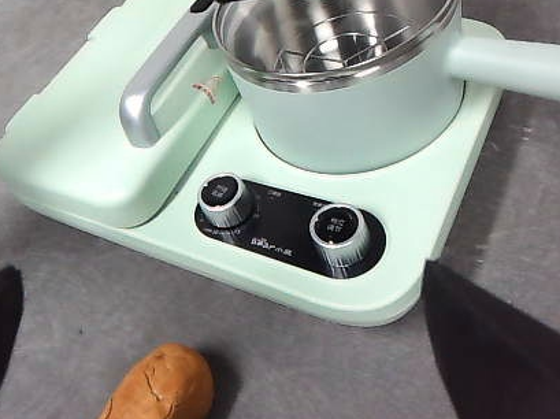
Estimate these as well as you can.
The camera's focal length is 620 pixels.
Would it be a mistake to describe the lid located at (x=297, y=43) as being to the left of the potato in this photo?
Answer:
yes
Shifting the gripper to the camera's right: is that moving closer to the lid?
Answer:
yes
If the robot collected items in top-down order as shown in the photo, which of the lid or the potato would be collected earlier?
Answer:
the lid
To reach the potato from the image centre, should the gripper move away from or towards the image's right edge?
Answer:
away from
